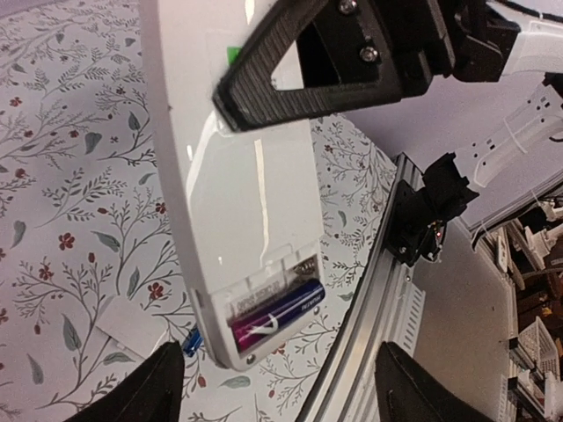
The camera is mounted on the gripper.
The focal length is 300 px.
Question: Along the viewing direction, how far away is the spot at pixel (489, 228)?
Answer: Around 0.627 m

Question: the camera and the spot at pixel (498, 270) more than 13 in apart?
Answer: Yes

